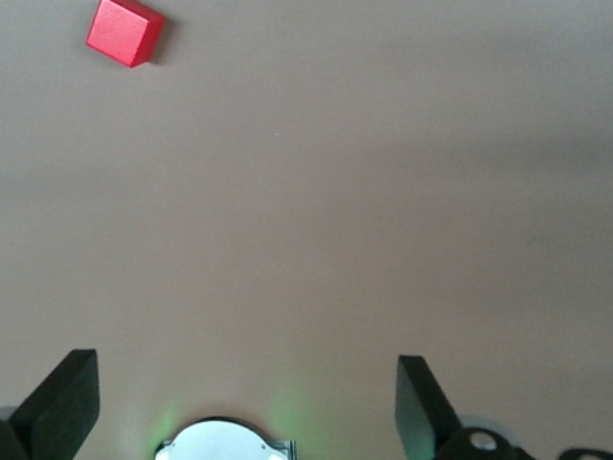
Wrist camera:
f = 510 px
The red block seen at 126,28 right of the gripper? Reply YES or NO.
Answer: NO.
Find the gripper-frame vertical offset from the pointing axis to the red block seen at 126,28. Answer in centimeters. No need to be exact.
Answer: up by 19
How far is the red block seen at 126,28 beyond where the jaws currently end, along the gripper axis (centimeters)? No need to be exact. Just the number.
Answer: 31
